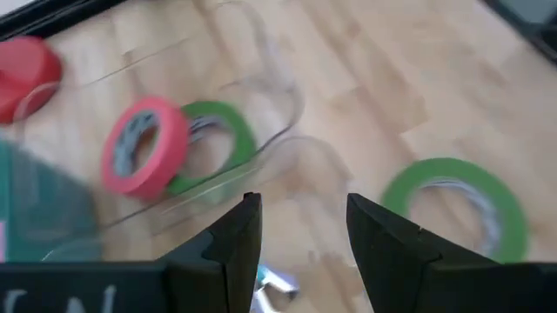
Query: The arm must reach the green tape roll at 432,169, starting from the red-pink roll at 140,183; which direction across the image is that, right or left?
Result: right
Query: If a push sent the green tape roll at 432,169 sliding toward the red-pink roll at 140,183, which direction would it head from the camera's viewpoint, left or right?
Result: left
